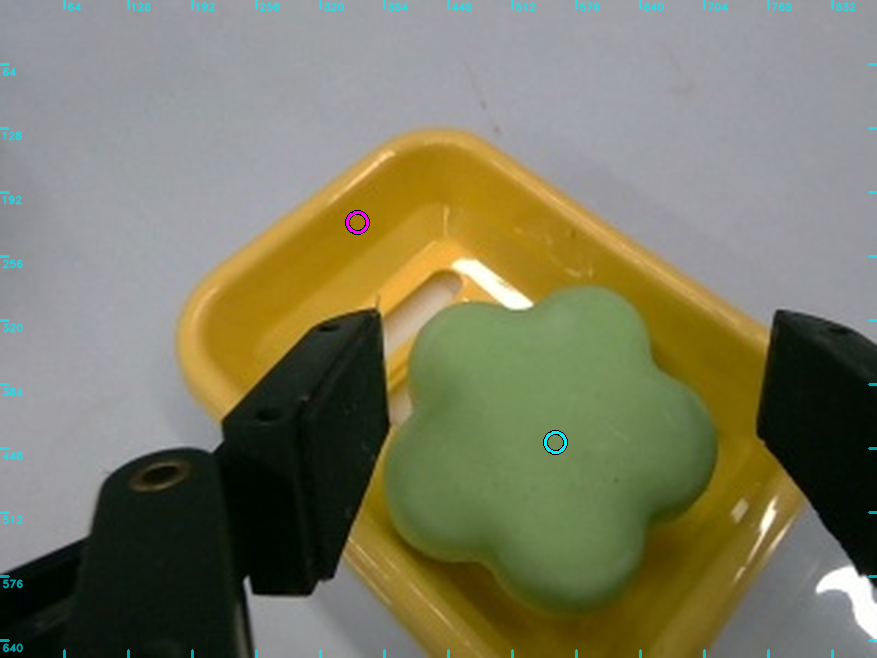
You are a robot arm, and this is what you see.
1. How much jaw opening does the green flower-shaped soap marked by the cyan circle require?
About 2.3 in
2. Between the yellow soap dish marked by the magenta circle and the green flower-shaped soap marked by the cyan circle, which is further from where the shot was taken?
The yellow soap dish
